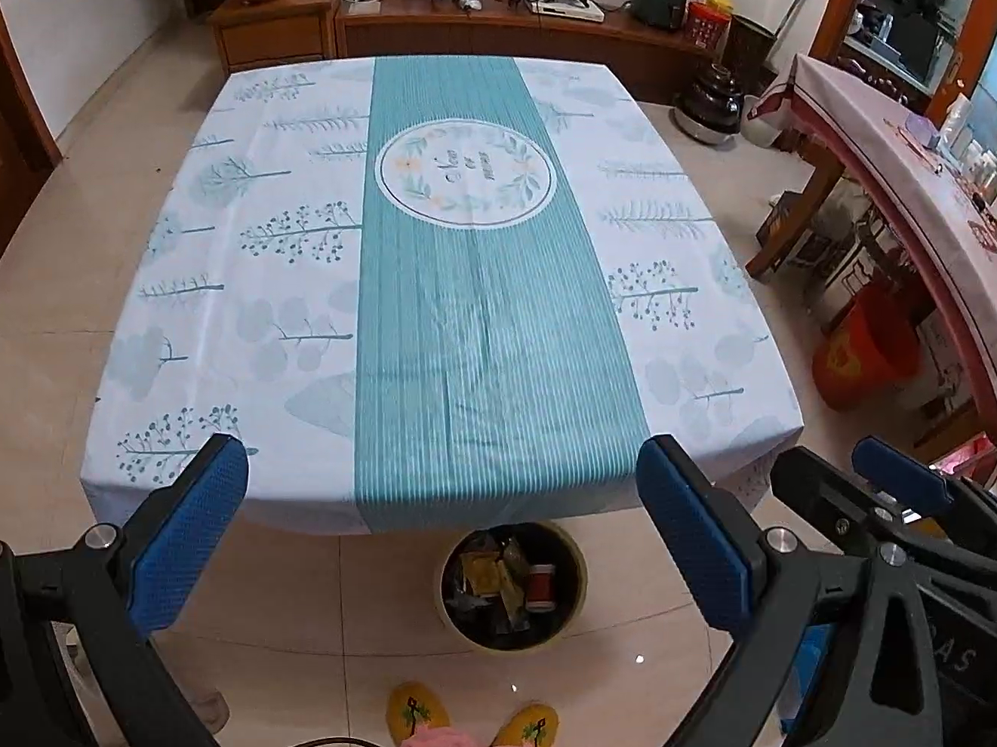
### What's the minimum gripper opening that fits around the teal runner near <495, 381> in meters? Digits only.
0.224

### Could you estimate how far the teal runner near <495, 381> is from the camera in meters? Digits only.
0.357

